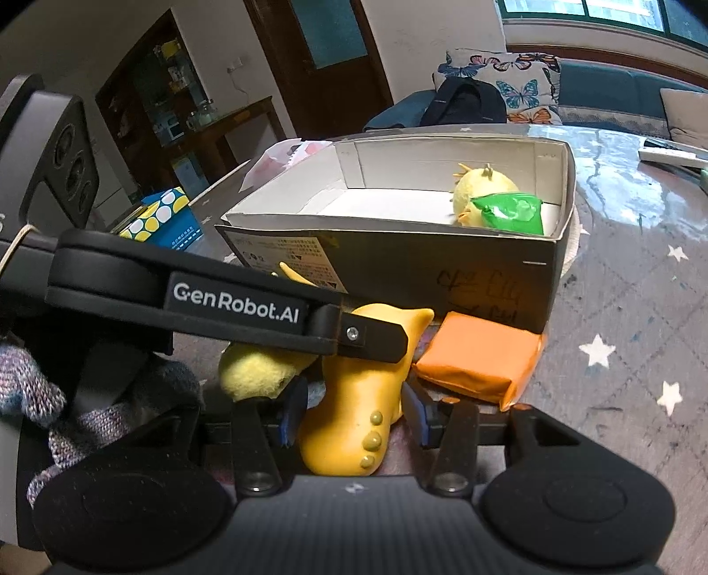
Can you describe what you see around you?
I'm at a table with an open cardboard box on it, and there are a few colourful items in and around the box. A yellow rubbery object is between my gripper's jaws, with a wrapped packet beside it. Behind the table are a sofa with cushions, a wooden door and a window.

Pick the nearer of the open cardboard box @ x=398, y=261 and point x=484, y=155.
The open cardboard box @ x=398, y=261

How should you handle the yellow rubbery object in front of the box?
Grip it gently around the middle so it doesn't get squashed or slip out.

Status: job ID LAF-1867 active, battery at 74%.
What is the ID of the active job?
LAF-1867

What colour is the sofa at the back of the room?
Blue

